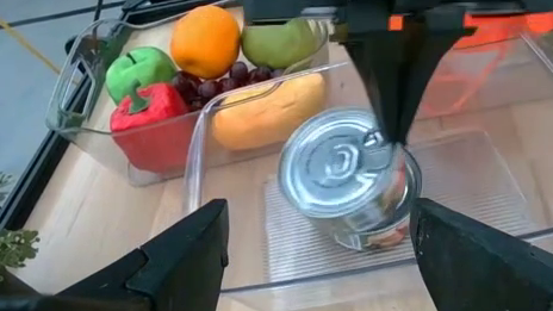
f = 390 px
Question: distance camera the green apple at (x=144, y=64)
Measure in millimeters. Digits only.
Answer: 389

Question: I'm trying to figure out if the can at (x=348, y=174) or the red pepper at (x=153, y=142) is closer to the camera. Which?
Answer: can

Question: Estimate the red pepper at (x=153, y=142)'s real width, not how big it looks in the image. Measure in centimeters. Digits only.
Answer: 7.9

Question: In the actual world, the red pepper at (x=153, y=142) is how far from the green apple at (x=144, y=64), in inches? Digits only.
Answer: 3.6

